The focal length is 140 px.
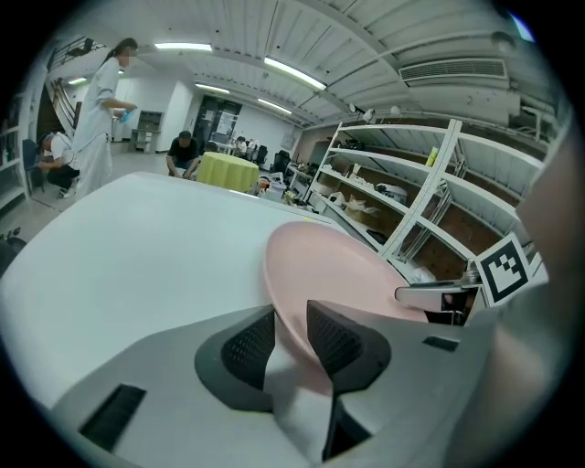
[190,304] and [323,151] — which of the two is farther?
[323,151]

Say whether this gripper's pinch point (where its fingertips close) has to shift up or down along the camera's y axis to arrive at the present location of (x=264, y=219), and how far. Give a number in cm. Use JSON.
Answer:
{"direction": "up", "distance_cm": 8.0}

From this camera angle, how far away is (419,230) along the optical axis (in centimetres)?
132.4

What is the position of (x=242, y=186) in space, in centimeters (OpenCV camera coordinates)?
(-49.8, -46.3, 128.9)

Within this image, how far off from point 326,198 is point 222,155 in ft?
5.354

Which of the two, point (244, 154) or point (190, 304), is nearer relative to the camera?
point (190, 304)

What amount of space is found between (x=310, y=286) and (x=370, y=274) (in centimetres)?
15.3

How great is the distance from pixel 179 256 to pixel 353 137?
10.091ft

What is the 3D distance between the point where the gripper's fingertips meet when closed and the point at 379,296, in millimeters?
178

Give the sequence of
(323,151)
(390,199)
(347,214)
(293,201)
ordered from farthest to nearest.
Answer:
(323,151) → (293,201) → (347,214) → (390,199)

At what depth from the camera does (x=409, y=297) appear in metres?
0.157

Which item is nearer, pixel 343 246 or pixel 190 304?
pixel 190 304

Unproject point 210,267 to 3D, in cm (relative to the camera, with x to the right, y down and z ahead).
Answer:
(-8.6, 3.6, 13.1)

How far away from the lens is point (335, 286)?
21.1cm

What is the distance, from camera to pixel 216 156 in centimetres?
113.4

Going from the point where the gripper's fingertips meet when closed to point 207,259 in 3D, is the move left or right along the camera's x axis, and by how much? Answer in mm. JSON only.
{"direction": "left", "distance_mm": 102}

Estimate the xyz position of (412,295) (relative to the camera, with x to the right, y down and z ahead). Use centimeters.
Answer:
(17.5, 9.1, 15.3)

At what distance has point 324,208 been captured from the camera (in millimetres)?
3233

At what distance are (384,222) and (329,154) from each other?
1708 mm

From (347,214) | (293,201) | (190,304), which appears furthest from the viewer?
(293,201)

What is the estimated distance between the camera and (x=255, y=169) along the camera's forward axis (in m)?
1.362

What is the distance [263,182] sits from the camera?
2343 mm

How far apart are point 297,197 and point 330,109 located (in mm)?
3309

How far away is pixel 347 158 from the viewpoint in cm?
232.5

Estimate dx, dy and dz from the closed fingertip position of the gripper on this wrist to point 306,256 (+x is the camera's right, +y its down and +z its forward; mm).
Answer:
(15, -16, 112)

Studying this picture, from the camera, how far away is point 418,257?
4.344ft

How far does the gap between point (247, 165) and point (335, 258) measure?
4.365ft
